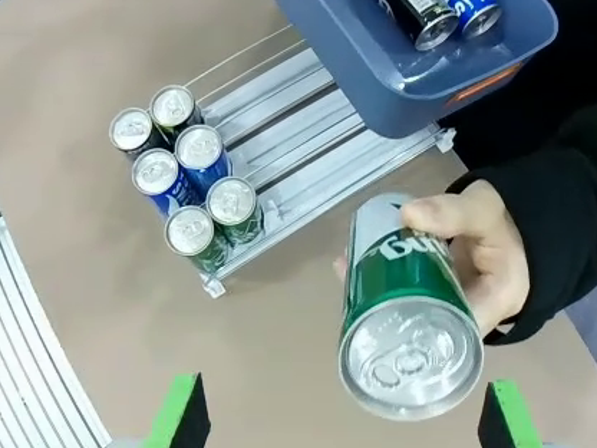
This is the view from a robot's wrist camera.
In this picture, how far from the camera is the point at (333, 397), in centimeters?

61.6cm

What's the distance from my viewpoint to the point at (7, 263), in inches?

31.7in

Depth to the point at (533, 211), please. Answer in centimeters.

30.8cm

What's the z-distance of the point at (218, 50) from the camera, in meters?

0.733m

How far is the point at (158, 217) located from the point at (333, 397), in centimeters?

32.7cm

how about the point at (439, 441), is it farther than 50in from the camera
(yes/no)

no

